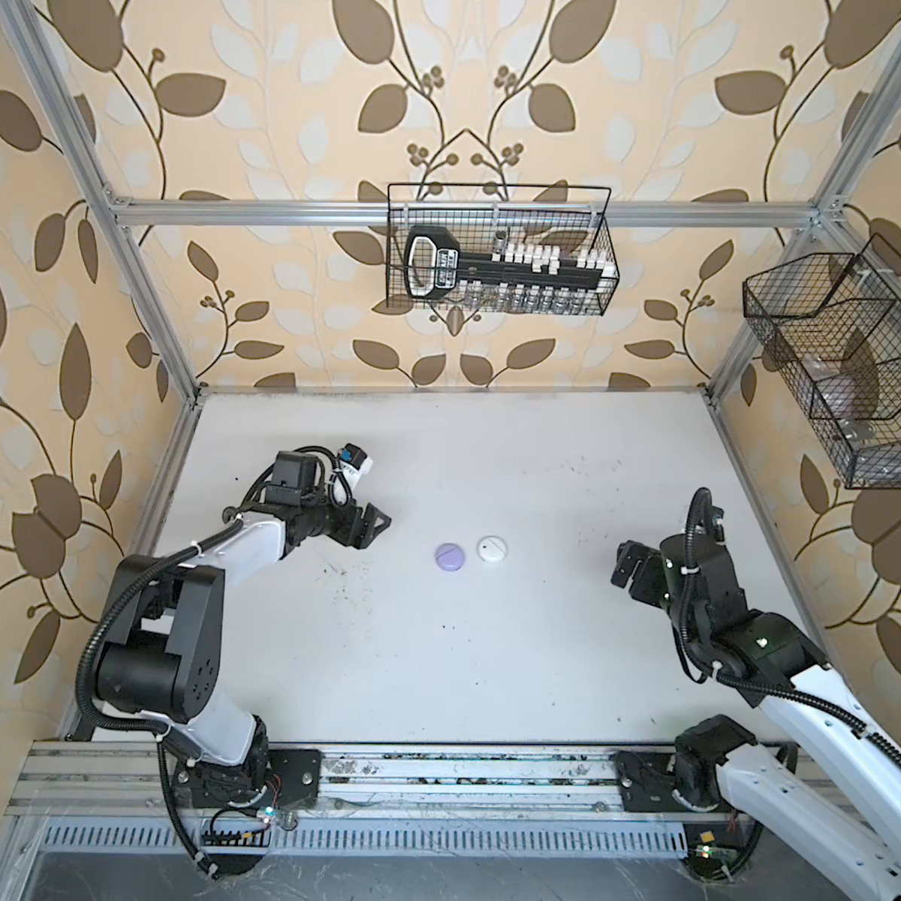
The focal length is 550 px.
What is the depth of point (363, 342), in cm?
117.7
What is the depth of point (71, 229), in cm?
86.8
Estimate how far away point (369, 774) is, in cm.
76.1
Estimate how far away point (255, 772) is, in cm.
66.9
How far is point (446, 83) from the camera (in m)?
0.801
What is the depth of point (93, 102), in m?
0.826
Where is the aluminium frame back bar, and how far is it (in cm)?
(121, 212), 93.2 cm
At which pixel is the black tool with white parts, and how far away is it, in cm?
(436, 263), 84.7 cm
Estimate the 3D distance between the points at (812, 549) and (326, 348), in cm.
99.4
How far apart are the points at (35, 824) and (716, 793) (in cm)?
85.8
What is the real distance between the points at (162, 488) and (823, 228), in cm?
128.7
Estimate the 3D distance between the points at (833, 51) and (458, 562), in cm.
92.4
